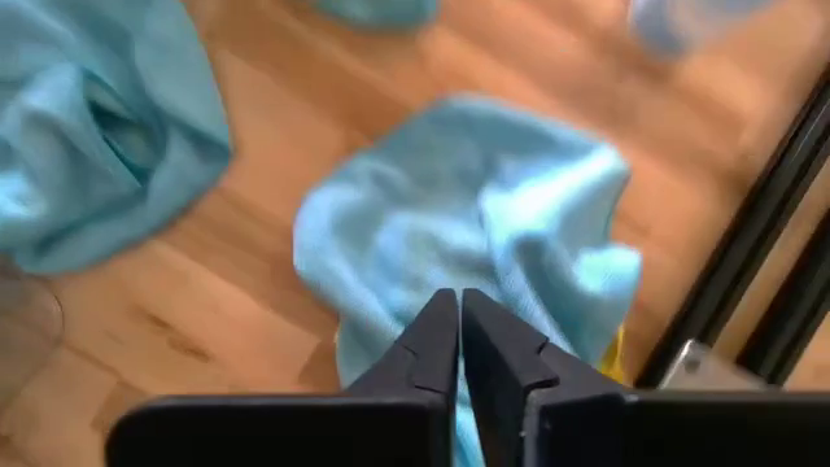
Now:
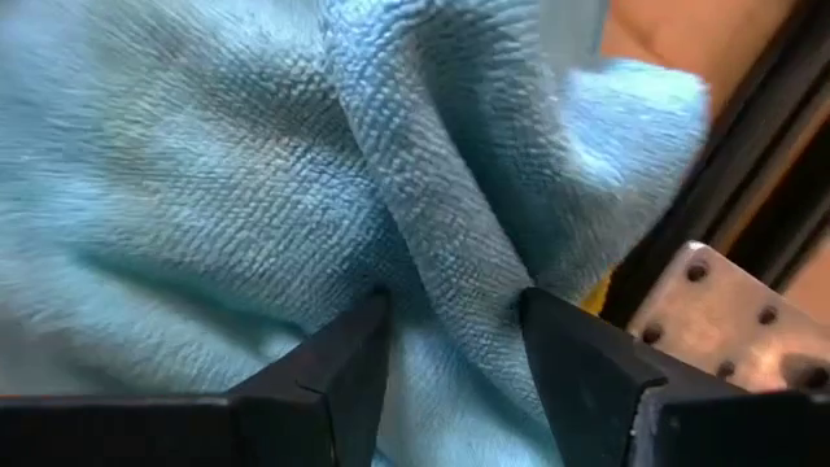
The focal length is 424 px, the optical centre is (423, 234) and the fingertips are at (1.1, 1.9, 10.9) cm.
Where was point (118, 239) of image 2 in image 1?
[406, 308]
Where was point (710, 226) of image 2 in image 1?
[701, 334]
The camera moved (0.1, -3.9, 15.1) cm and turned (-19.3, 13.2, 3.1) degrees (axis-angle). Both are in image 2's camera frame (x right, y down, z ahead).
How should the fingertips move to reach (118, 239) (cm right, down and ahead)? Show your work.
Match in image 1: (406, 308)
Lens distortion: small
Corrected for the turn = (406, 308) rotated by (19.3, -13.2, -3.1) degrees = (305, 167)
Disparity in x = 305 - 118 = 187 px
Pixels from centre = 305 - 423 = -118 px
Depth = (focal length * move right - pixels from centre * move ahead) / disparity = (424 * 0.1 - (-118) * 15.1) / 187 = (42.4 - (-1781.8)) / 187 = 1824.2 / 187 = 9.8 cm
Right of the camera = (x - centre x) * depth / focal length = (118 - 423) * 9.8 / 424 = -7.0 cm
Down from the camera = (y - centre y) * depth / focal length = (239 - 234) * 9.8 / 424 = 0.1 cm
From the fingertips = (right, down, depth) - fingertips = (-7.0, 0.1, 9.8) - (1.1, 1.9, 10.9) = (-8.1, -1.8, -1.1) cm
Between the fingers? no
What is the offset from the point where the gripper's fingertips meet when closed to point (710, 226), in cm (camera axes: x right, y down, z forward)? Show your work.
Match in image 1: (701, 334)
Lens distortion: small
Corrected for the turn = (701, 334) rotated by (19.3, -13.2, -3.1) degrees = (575, 175)
Disparity in x = 575 - 710 = -135 px
Pixels from centre = 575 - 423 = 152 px
Depth = (focal length * move right - pixels from centre * move ahead) / disparity = (424 * 0.1 - 152 * 15.1) / (-135) = (42.4 - 2295.2) / (-135) = -2252.8 / (-135) = 16.7 cm
Right of the camera = (x - centre x) * depth / focal length = (710 - 423) * 16.7 / 424 = 11.3 cm
Down from the camera = (y - centre y) * depth / focal length = (226 - 234) * 16.7 / 424 = -0.3 cm
From the fingertips = (right, down, depth) - fingertips = (11.3, -0.3, 16.7) - (1.1, 1.9, 10.9) = (10.2, -2.2, 5.8) cm
Between the fingers? no
